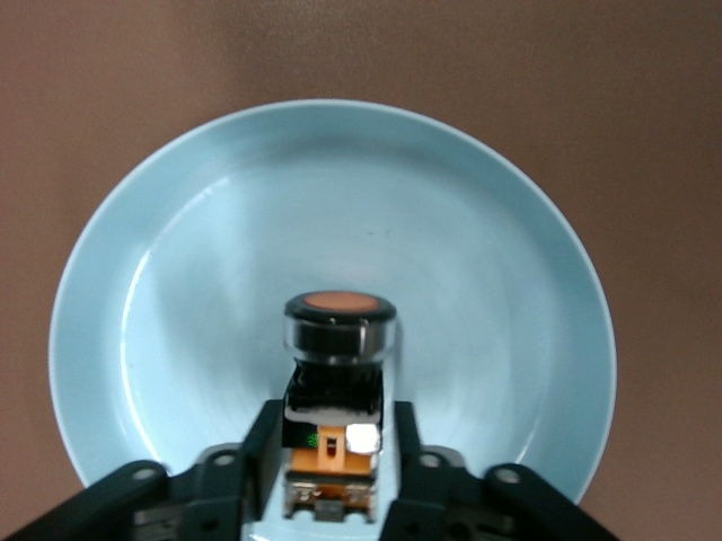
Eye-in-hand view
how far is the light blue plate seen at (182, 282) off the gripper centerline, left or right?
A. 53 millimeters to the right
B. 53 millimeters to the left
B
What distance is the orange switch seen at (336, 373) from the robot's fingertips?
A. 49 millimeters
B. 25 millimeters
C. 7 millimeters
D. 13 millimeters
A
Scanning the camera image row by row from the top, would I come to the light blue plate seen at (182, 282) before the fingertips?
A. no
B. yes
B
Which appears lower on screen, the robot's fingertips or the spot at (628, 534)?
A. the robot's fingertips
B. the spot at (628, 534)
B
